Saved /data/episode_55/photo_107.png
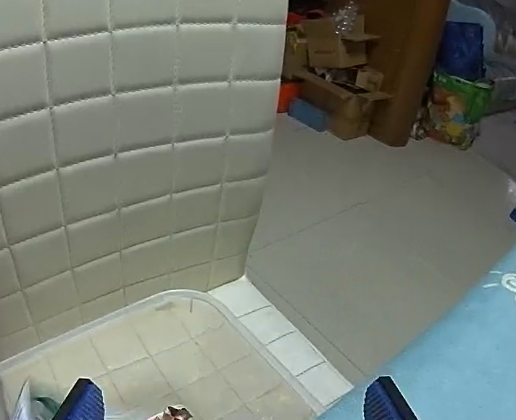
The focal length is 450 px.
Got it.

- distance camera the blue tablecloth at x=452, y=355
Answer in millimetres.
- 224 millimeters
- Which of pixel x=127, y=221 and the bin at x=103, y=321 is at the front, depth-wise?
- the bin at x=103, y=321
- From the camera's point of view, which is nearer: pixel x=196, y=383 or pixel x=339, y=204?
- pixel x=196, y=383
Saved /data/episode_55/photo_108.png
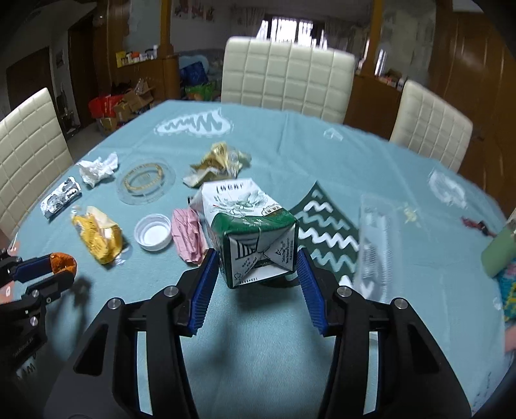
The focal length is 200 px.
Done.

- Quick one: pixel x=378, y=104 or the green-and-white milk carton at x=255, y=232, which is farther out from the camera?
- pixel x=378, y=104
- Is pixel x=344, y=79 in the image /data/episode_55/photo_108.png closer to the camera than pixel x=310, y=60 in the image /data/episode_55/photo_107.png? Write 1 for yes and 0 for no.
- 1
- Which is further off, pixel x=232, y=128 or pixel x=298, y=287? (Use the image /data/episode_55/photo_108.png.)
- pixel x=232, y=128
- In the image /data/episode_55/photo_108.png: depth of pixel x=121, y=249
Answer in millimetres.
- 168 millimeters
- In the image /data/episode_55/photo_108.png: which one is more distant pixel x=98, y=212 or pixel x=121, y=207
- pixel x=121, y=207
